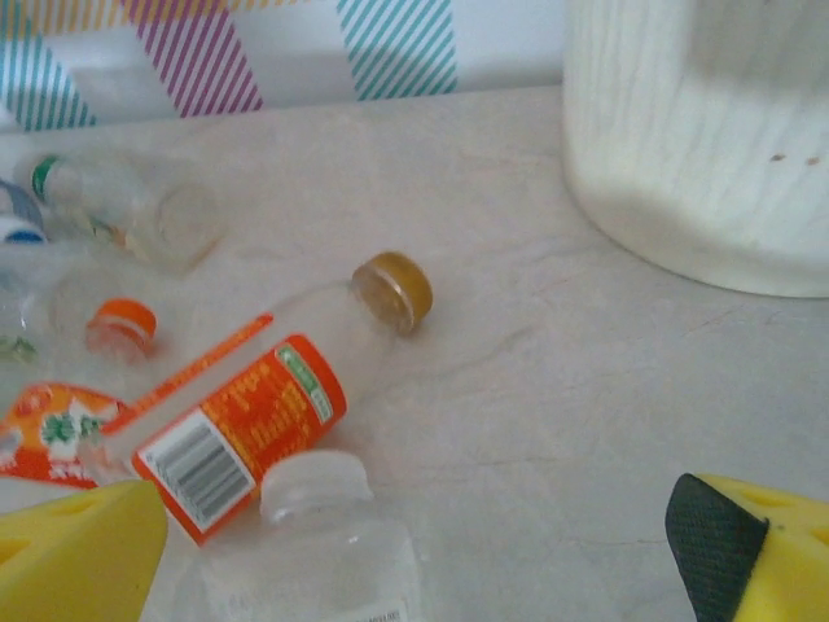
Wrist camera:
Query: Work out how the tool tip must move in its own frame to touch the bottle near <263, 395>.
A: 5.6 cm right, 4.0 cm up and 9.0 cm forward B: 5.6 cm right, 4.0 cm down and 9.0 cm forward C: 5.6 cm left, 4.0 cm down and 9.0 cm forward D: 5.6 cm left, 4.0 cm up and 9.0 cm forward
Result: C
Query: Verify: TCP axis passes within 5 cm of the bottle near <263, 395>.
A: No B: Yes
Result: A
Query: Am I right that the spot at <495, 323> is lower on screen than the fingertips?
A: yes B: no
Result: B
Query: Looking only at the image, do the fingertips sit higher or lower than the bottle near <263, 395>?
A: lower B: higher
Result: A
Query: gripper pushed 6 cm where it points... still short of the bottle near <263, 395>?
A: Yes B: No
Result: A
